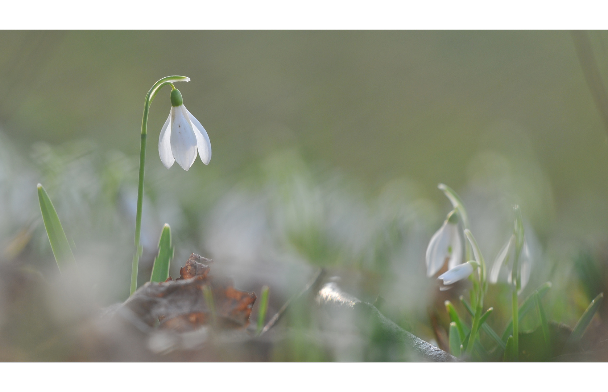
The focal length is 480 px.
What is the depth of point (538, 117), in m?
0.214
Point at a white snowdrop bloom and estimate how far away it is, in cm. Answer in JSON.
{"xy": [182, 137], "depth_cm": 15.2}
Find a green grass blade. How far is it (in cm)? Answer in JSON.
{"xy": [55, 232], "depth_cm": 15.8}
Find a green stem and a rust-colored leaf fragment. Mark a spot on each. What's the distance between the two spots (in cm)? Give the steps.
Green stem: pixel (141, 168), depth ≈ 14.9 cm
Rust-colored leaf fragment: pixel (191, 301), depth ≈ 14.8 cm
Offset across the image ≈ 4.3 cm
Depth offset = 14.9 − 14.8 = 0.1 cm
Straight-line distance = √(offset across the image² + depth offset²) = √(4.3² + 0.1²) = 4.3 cm
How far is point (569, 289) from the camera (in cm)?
19.8
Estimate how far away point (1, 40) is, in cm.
19.3
